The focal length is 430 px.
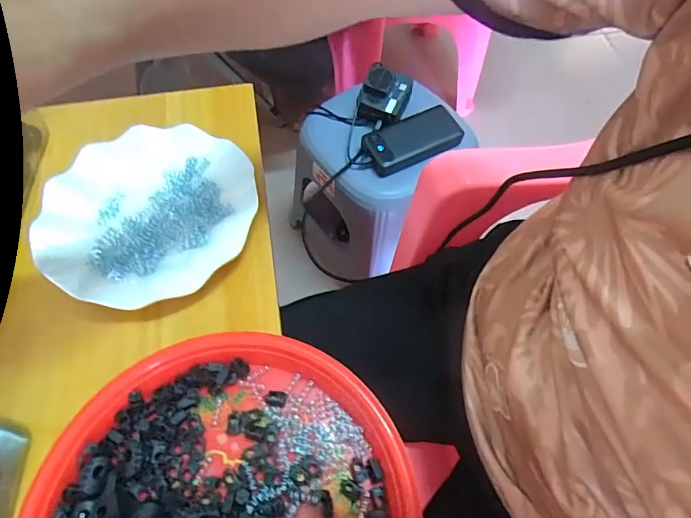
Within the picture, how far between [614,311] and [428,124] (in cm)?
53.6

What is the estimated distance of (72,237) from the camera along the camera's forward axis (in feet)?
1.206

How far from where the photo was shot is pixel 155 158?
1.335ft

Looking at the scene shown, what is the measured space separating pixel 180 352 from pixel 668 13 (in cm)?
33.9

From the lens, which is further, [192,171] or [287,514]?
[192,171]

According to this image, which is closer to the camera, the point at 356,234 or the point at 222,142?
the point at 222,142

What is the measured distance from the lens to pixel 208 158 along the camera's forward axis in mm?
405

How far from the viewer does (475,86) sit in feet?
3.776

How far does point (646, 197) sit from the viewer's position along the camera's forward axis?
19.5cm

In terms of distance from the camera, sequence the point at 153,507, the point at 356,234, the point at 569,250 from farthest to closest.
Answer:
the point at 356,234 → the point at 153,507 → the point at 569,250

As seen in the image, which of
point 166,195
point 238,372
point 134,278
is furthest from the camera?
point 166,195

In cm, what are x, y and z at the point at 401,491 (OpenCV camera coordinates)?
(3.5, 14.6, 26.8)

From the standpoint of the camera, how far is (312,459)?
29.2 cm

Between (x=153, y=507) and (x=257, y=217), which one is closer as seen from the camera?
(x=153, y=507)

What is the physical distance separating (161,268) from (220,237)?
55 mm

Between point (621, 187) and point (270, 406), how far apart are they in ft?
0.850

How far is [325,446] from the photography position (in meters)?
0.297

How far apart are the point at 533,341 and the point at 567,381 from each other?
0.034 metres

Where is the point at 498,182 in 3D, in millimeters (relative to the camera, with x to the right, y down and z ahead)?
(164, -82, 454)

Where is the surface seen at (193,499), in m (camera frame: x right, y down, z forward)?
(-0.101, 0.160, 0.282)

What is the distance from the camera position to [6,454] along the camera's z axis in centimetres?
29.1

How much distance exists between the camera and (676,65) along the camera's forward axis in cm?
17.9

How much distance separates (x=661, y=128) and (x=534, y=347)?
0.147m
